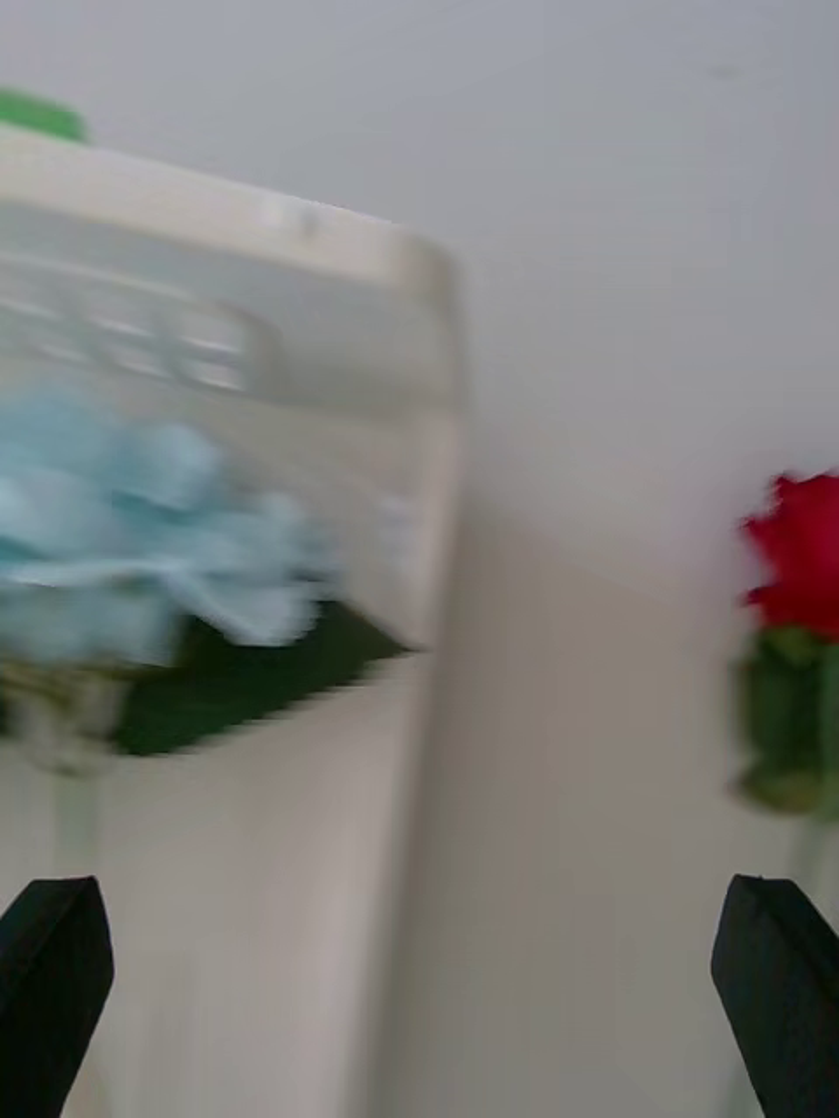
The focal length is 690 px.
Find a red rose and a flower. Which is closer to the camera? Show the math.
Red rose: at (803, 533), depth ≈ 26.0 cm
Flower: at (95, 533), depth ≈ 17.6 cm
Comparison: 17.6 < 26.0
Closer: flower
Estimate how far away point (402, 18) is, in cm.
26.6
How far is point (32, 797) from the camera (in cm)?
24.4
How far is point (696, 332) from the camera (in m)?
0.298
